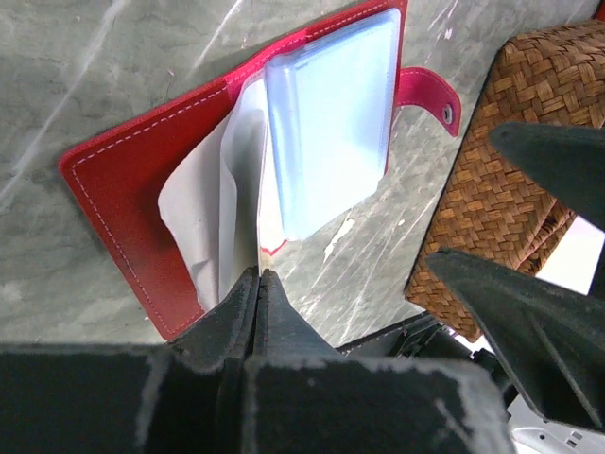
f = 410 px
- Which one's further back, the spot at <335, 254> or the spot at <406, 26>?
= spot at <335, 254>
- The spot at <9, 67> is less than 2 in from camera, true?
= no
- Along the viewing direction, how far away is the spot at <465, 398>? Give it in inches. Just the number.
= 1.3
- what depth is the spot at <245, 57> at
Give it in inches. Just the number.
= 5.7
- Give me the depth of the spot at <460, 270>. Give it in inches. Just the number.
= 5.8
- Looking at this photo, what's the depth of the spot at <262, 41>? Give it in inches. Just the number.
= 5.7
